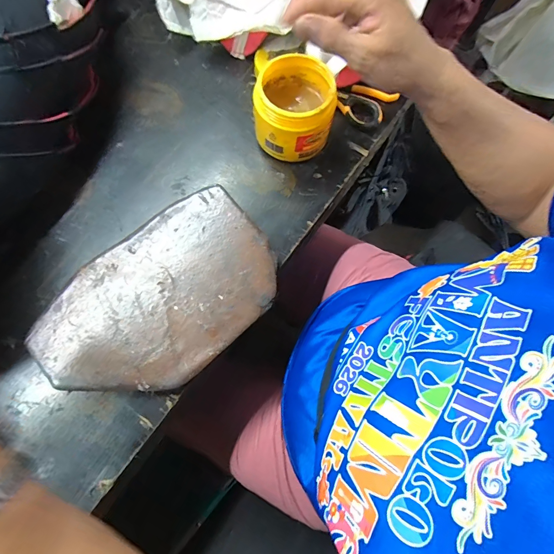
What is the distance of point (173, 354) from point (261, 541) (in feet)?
1.308

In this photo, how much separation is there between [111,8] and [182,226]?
0.343 m

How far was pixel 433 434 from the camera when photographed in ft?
0.692

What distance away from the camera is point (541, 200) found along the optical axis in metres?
0.337

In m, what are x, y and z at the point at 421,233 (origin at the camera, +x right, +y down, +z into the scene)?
(0.502, -0.151, 1.181)

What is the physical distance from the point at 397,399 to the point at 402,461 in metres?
0.043

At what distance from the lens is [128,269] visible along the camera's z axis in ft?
1.259

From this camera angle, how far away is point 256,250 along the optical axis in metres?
0.395

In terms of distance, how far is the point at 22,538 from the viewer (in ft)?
0.659

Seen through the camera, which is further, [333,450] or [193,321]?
[193,321]

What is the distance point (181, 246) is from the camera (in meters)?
0.395

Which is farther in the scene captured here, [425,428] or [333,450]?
[333,450]

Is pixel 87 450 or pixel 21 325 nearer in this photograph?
pixel 87 450

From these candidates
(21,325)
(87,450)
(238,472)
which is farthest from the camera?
(238,472)

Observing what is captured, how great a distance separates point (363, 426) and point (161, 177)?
372 mm

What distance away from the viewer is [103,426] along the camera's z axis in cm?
35.7

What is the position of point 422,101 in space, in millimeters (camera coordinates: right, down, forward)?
(130, -158, 305)

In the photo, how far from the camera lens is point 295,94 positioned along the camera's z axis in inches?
17.05

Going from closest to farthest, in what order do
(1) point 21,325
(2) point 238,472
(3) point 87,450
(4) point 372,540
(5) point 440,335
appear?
(4) point 372,540 → (5) point 440,335 → (3) point 87,450 → (1) point 21,325 → (2) point 238,472

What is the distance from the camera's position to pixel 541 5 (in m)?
0.768

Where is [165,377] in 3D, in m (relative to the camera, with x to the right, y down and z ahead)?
(-0.116, 0.104, 0.352)

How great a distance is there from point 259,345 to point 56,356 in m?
0.298

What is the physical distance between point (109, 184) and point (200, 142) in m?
0.129
